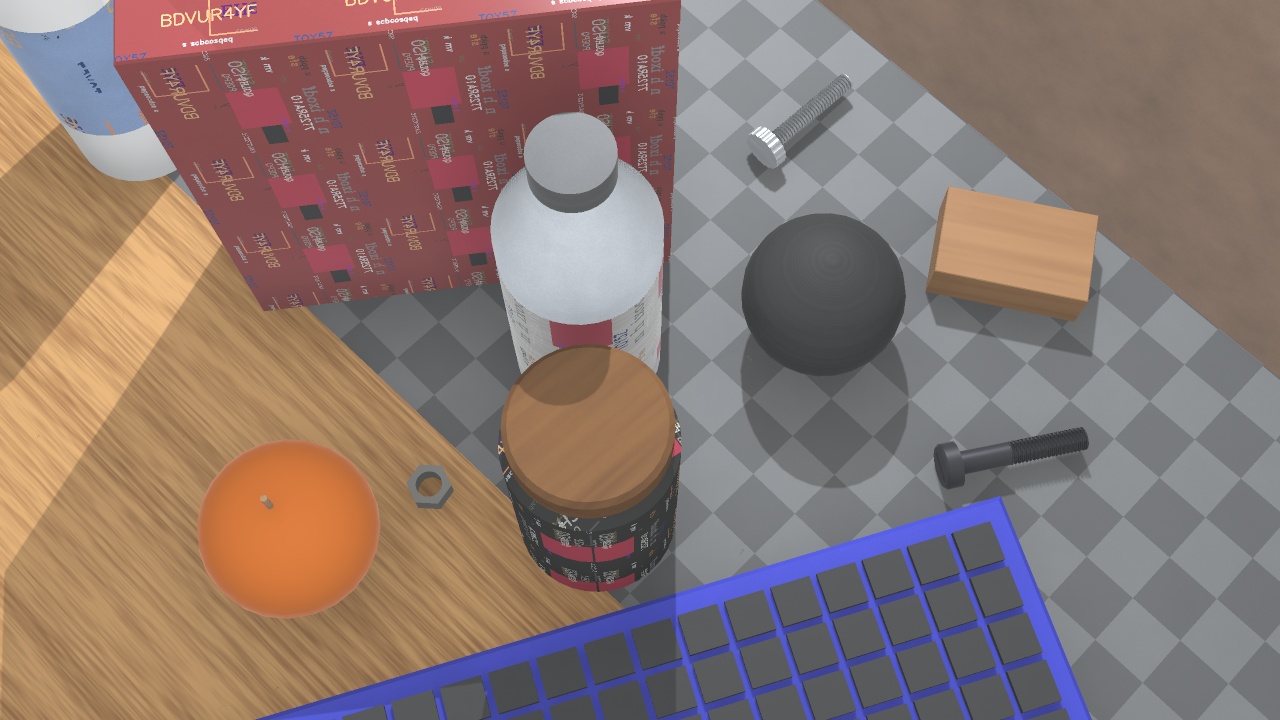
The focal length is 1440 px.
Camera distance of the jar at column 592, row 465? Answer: 47.4 cm
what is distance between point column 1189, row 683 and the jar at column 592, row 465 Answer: 26.6 cm
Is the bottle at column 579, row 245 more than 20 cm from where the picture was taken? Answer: yes
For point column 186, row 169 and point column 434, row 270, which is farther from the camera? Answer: point column 434, row 270
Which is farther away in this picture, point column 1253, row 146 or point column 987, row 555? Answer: point column 1253, row 146
